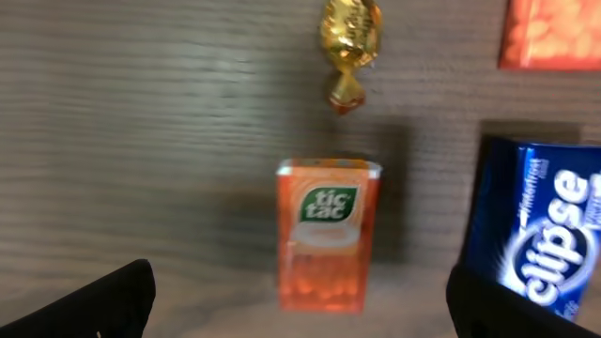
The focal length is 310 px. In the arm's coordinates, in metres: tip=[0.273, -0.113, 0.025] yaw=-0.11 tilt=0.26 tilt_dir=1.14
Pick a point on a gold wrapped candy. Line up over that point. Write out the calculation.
Gold wrapped candy: at (349, 47)
Where the gripper would land: (294, 254)
Error right in the picture ≈ 0.020 m
Error up in the picture ≈ 0.074 m
Picture right, in the arm's axes = (cos(yaw), sin(yaw)) = (cos(-0.11), sin(-0.11)) = (0.994, -0.110)
Picture up, in the arm's axes = (-sin(yaw), cos(yaw)) = (0.110, 0.994)
Move = error right * picture right + error up * picture up = 0.020 * (0.994, -0.110) + 0.074 * (0.110, 0.994) = (0.028, 0.071) m
Target = tip + move = (0.273, -0.113) + (0.028, 0.071) = (0.301, -0.042) m
Length of the move = sqrt(0.028^2 + 0.071^2) = 0.076 m
Lined up to begin with (within 0.02 m)? 0.076 >= 0.02, so no
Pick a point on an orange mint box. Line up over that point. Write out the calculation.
Orange mint box: at (327, 234)
Where the gripper would land: (294, 254)
Error right in the picture ≈ 0.012 m
Error up in the picture ≈ 0.008 m
Picture right, in the arm's axes = (cos(yaw), sin(yaw)) = (cos(-0.11), sin(-0.11)) = (0.994, -0.110)
Picture up, in the arm's axes = (-sin(yaw), cos(yaw)) = (0.110, 0.994)
Move = error right * picture right + error up * picture up = 0.012 * (0.994, -0.110) + 0.008 * (0.110, 0.994) = (0.013, 0.007) m
Target = tip + move = (0.273, -0.113) + (0.013, 0.007) = (0.286, -0.106) m
Length of the move = sqrt(0.013^2 + 0.007^2) = 0.015 m
Lined up to begin with (within 0.02 m)? 0.015 < 0.02, so yes
